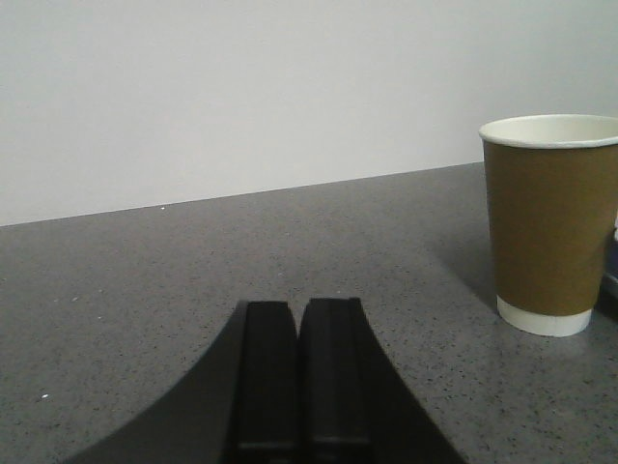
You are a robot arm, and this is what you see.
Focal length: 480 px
the cup at (x=550, y=222) depth value	284 mm
the cup at (x=550, y=222) distance from pixel (x=378, y=256)	188 mm
measured depth of pixel (x=536, y=384)	277 mm
lens-to-pixel (x=477, y=385) distance	281 mm
pixel (x=93, y=21) rearward offset from pixel (x=383, y=290)	209 mm
pixel (x=448, y=374) depth estimate	291 mm
pixel (x=293, y=342) depth (from camera)	98 mm
viewer distance to pixel (x=378, y=256)	453 mm
